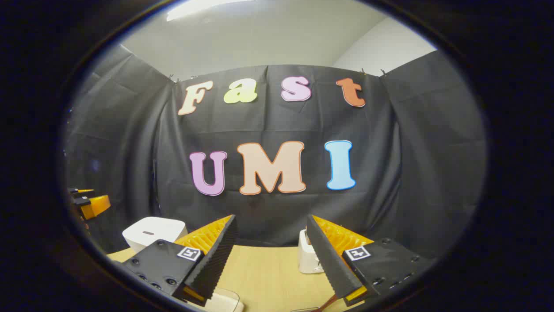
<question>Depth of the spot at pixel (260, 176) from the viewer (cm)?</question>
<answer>76.1</answer>
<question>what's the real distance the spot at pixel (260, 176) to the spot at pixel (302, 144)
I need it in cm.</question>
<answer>30.8</answer>
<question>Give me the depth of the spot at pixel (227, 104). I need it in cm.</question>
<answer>84.6</answer>
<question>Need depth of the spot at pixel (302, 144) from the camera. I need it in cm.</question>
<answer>77.2</answer>
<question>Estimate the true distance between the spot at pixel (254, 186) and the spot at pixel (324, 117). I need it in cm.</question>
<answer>61.1</answer>
